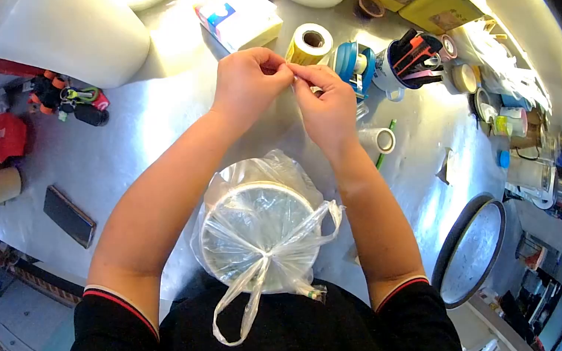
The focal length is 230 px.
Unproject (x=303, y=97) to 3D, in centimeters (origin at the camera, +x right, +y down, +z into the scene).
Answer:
(2.8, -9.1, 25.4)

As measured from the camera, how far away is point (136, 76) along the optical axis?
0.335 meters

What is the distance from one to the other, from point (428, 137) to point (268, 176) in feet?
1.461

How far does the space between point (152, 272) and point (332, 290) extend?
37.1cm

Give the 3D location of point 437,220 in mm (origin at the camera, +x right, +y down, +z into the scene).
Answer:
(399, 100, 468)

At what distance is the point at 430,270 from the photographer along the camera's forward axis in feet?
1.618

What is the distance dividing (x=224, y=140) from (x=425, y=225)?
1.632 feet

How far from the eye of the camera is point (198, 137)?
8.61 inches

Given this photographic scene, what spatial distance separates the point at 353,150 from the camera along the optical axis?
25.3 cm

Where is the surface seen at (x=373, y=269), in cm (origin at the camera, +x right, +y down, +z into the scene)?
(13.1, 12.5, 27.8)

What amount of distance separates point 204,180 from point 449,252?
25.85 inches

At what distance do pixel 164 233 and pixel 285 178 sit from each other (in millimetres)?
139

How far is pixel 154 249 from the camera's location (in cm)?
19.0

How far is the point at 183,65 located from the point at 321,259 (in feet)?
1.500

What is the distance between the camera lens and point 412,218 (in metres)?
0.453

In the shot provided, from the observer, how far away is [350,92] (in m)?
0.242

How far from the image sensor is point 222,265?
8.36 inches

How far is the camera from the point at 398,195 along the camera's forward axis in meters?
0.442
